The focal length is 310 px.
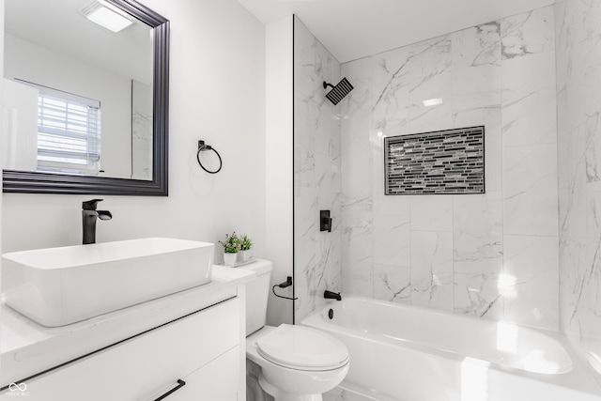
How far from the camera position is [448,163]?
2291 mm

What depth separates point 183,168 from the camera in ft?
5.20

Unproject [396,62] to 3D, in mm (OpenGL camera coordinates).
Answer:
(788, 1131, -2531)

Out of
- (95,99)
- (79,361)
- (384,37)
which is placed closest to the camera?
(79,361)

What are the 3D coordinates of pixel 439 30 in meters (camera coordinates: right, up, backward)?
(1.03, 1.25, -2.28)

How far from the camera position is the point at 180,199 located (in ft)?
5.15

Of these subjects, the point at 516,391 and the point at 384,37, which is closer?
the point at 516,391

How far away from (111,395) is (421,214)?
2183 millimetres

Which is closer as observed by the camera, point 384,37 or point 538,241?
point 538,241

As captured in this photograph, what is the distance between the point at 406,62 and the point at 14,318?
272cm

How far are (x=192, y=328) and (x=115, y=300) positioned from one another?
283mm

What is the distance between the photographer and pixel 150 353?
2.98 feet

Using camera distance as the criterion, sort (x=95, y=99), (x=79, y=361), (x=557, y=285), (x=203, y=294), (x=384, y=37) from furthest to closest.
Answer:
1. (x=384, y=37)
2. (x=557, y=285)
3. (x=95, y=99)
4. (x=203, y=294)
5. (x=79, y=361)

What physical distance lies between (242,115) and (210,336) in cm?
137

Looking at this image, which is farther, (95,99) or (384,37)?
(384,37)

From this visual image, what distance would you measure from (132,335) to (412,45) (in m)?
2.65

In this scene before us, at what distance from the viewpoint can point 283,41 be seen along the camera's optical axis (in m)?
2.16

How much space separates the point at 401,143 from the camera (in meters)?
2.48

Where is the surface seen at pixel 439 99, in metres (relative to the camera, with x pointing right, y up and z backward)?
(1.06, 0.77, -2.35)

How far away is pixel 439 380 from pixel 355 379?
47 centimetres

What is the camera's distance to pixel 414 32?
230 cm

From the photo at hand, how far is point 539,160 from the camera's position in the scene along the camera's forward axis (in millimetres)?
2012

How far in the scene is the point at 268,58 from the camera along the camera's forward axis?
7.26 feet
